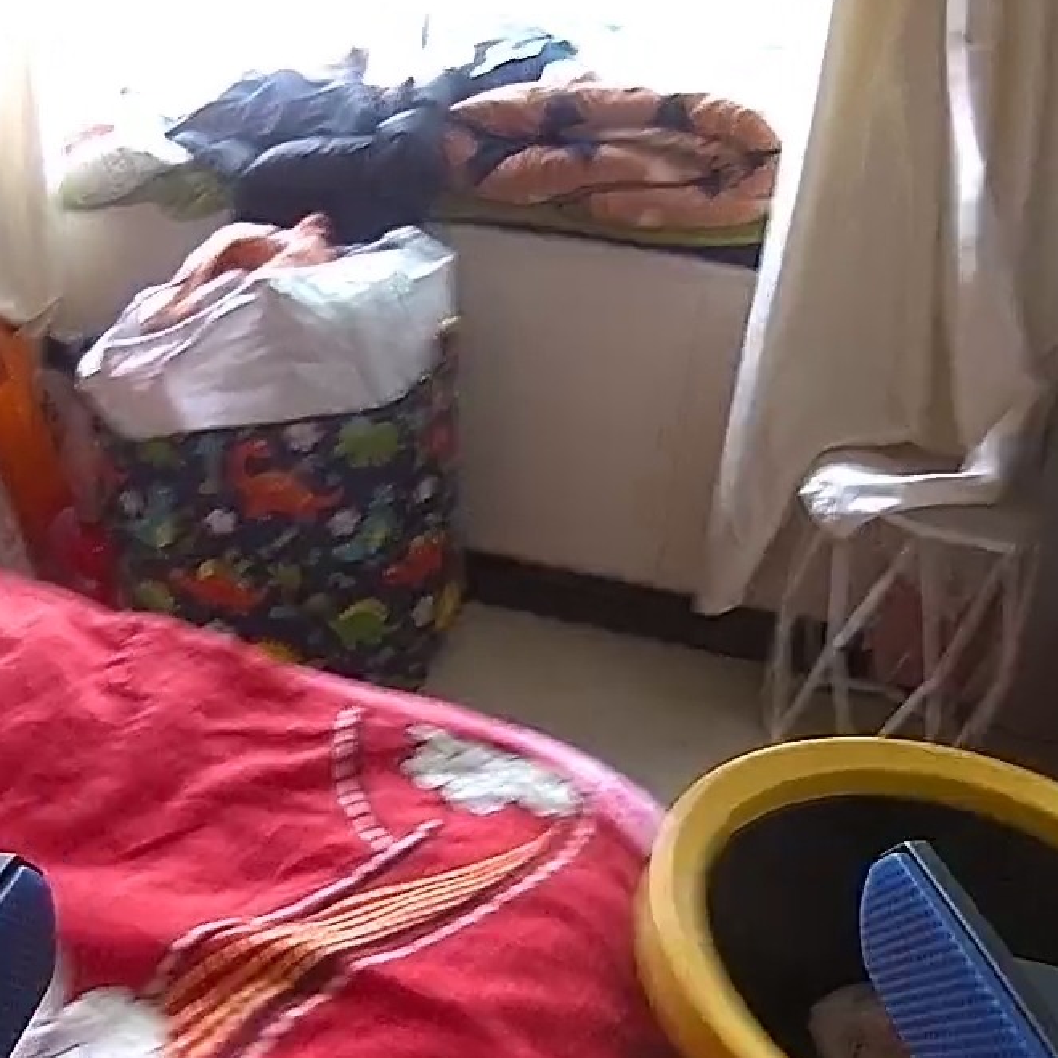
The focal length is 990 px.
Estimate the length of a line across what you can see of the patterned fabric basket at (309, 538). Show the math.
Physical size ≈ 50.6 cm
Edges: (106, 516), (455, 504)
Size in the image = sqrt((455 - 106)^2 + (516 - 504)^2) = 349 px
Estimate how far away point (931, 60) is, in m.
1.054
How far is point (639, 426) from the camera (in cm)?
153.1
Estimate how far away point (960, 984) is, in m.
0.085
